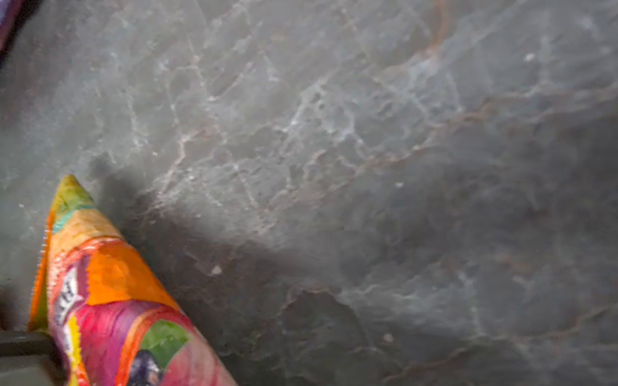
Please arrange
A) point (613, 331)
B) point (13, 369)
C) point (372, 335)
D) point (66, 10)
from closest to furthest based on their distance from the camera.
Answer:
point (613, 331) → point (372, 335) → point (13, 369) → point (66, 10)

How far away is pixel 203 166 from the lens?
0.463 ft

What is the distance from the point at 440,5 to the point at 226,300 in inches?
3.43

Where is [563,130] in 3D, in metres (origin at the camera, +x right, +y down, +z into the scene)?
(0.044, -0.009, 0.095)

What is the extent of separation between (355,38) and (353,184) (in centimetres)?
3.2

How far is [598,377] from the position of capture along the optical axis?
3.51 inches

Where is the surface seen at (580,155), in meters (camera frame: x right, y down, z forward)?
(0.046, -0.005, 0.094)

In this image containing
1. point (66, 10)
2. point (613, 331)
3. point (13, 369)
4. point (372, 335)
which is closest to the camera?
point (613, 331)

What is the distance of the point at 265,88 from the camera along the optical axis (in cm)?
13.0

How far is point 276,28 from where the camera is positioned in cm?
13.0

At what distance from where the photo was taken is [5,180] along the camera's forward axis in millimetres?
220

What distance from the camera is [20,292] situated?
207 millimetres

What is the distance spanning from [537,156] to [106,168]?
141 millimetres

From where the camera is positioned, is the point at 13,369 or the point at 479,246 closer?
the point at 479,246

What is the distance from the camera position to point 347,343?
4.42 inches

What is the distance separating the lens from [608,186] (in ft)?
0.301

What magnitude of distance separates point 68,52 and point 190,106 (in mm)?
85

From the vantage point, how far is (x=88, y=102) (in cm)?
17.7

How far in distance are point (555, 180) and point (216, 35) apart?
0.096 meters

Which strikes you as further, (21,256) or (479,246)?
(21,256)

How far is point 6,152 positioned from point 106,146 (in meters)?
0.097

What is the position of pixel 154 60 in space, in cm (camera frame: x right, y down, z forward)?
(-5.5, -4.3, 15.6)
